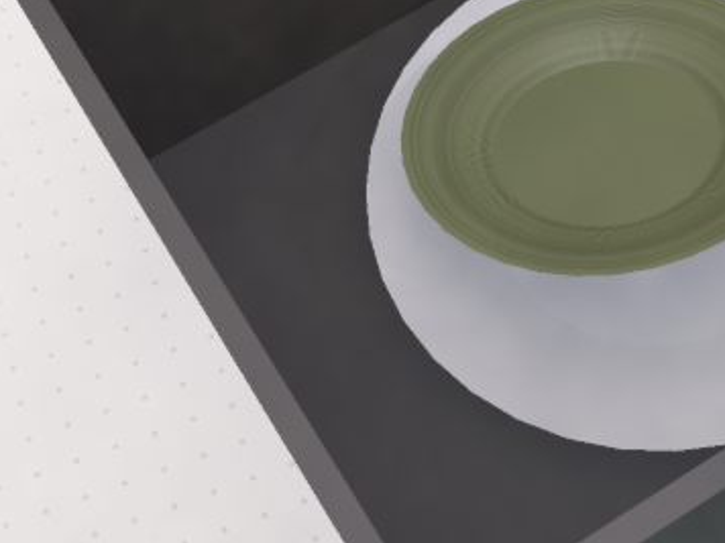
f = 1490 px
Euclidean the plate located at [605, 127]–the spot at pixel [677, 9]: 6 cm.
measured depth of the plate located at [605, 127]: 60 cm.
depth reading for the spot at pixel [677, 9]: 62 cm.
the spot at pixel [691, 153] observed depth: 58 cm.
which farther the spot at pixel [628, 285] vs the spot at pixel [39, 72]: The spot at pixel [39, 72].
